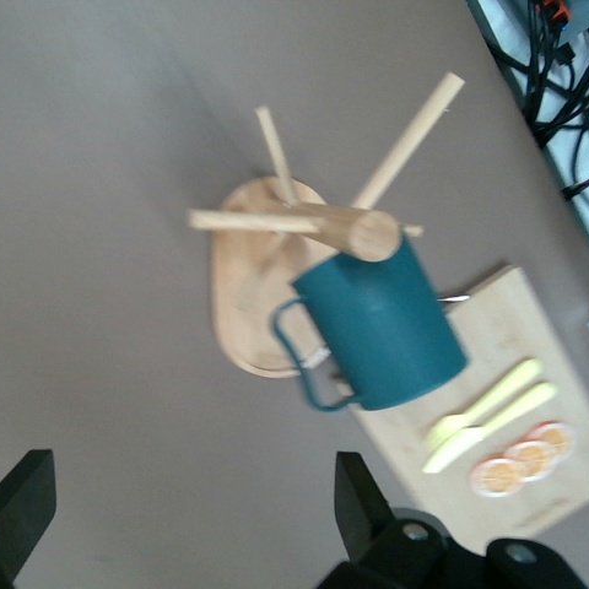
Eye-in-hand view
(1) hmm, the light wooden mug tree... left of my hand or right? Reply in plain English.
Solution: Relative to the gripper, the light wooden mug tree is on the right.
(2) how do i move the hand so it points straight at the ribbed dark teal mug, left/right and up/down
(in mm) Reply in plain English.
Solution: The in-plane displacement between the gripper axis and the ribbed dark teal mug amounts to 97 mm to the right and 43 mm up.
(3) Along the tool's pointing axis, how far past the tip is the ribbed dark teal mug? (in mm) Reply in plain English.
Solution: The remaining forward travel before the fingers are even with the ribbed dark teal mug is 112 mm.
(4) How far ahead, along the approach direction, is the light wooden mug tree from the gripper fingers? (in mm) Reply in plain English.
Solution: Measured along the approach axis, the fingertips are short of the light wooden mug tree by 353 mm.
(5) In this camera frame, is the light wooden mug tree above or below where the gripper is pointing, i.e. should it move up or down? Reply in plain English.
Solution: The gripper, to aim squarely at the light wooden mug tree, must move in the image up.
